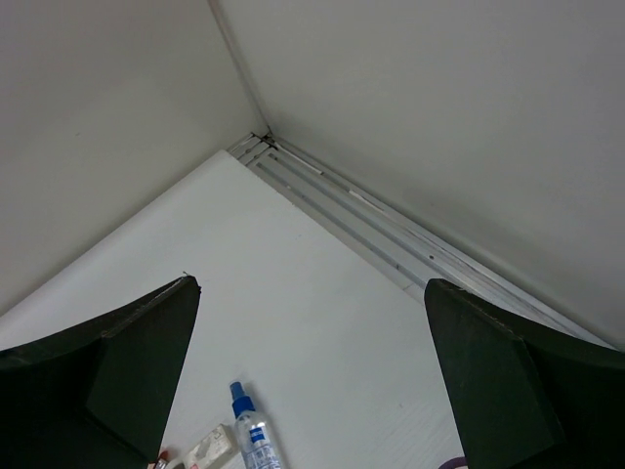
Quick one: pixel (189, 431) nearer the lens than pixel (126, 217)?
yes

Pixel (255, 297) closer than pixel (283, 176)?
yes

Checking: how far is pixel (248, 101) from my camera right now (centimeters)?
74.1

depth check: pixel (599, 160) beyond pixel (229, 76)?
no

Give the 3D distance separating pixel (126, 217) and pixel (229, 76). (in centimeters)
31.7

